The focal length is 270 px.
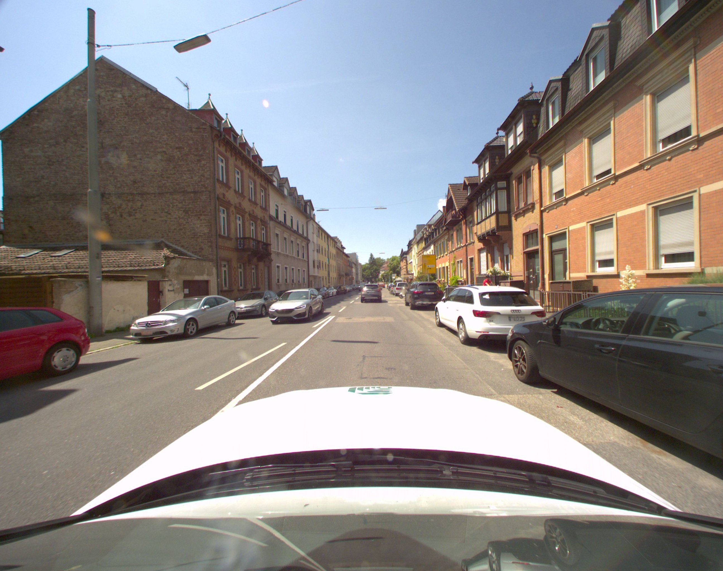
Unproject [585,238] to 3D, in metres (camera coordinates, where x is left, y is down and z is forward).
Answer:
(-8.59, -1.76, 10.62)

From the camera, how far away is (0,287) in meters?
8.98

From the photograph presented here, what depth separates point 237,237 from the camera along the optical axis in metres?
20.9

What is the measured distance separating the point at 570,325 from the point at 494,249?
58.0 ft

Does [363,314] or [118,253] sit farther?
[118,253]

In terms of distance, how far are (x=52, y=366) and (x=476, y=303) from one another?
8.72 meters

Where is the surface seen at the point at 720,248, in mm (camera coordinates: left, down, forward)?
(-8328, -828, 6364)

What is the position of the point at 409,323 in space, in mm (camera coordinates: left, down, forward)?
(-1703, 1534, 10632)

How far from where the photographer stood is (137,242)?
1728 cm

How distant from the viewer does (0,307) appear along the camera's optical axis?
9066 millimetres

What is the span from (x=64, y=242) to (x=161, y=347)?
16.8 metres

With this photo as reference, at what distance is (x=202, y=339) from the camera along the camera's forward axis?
899cm

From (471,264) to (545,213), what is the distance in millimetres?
11895

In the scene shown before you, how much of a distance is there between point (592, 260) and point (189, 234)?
21229 mm

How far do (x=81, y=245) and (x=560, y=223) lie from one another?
27.6 metres

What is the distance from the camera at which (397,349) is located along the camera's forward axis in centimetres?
654

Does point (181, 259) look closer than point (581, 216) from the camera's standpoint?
No

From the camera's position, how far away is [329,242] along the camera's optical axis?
57.8 metres

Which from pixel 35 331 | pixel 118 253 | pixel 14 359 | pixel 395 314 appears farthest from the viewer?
pixel 118 253

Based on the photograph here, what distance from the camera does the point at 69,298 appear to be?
9.21 metres

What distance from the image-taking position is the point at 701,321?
2.41 meters

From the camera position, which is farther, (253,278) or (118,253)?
(253,278)

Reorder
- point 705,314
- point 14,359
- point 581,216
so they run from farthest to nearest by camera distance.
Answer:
point 581,216 > point 14,359 > point 705,314
